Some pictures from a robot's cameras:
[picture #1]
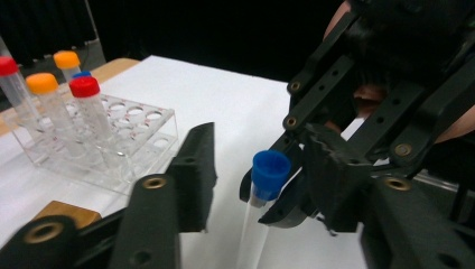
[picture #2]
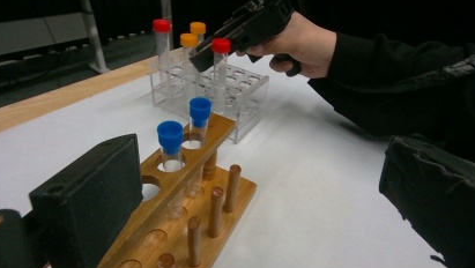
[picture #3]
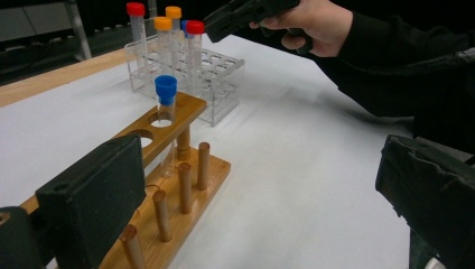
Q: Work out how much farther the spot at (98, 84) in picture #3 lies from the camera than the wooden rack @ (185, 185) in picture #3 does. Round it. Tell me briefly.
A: Approximately 20 cm.
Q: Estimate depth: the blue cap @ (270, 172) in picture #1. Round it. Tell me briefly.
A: I'd say 10 cm.
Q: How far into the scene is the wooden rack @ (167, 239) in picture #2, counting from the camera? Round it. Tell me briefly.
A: The depth is 21 cm.
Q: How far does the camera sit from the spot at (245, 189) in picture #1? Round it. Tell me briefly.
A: Roughly 13 cm from the viewpoint.
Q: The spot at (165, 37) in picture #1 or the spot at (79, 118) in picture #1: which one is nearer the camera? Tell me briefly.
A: The spot at (79, 118) in picture #1 is closer.
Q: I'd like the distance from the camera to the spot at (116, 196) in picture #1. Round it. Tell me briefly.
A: Roughly 26 cm.
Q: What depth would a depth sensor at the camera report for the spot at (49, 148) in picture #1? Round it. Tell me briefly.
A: 25 cm, roughly.
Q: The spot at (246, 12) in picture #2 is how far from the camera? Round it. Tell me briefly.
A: Its depth is about 33 cm.
